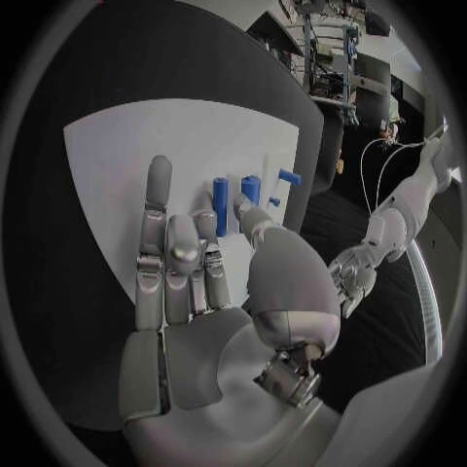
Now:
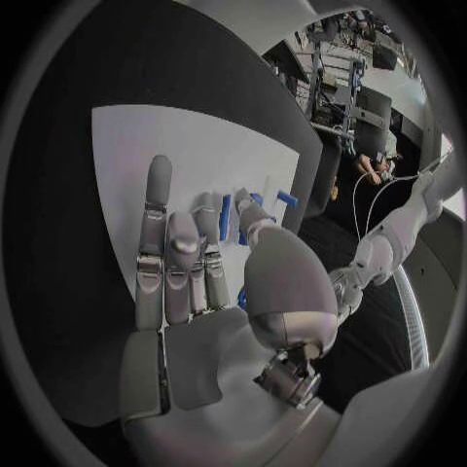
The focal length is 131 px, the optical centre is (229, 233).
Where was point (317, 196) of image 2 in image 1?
[323, 170]
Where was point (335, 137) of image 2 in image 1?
[335, 108]
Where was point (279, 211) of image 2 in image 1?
[282, 192]
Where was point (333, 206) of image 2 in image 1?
[340, 180]
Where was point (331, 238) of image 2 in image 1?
[340, 214]
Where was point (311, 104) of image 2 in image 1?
[308, 76]
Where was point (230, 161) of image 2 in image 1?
[218, 145]
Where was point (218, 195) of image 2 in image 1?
[209, 184]
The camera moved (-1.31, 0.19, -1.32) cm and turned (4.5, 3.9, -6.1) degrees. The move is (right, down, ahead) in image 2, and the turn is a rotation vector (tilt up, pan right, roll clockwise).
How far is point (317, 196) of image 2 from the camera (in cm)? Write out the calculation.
In image 1: (323, 170)
Lens distortion: too large to triangulate
Estimated depth ~ 122.6 cm
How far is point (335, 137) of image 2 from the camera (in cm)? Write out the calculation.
In image 1: (335, 108)
Lens distortion: too large to triangulate
Estimated depth ~ 89.1 cm
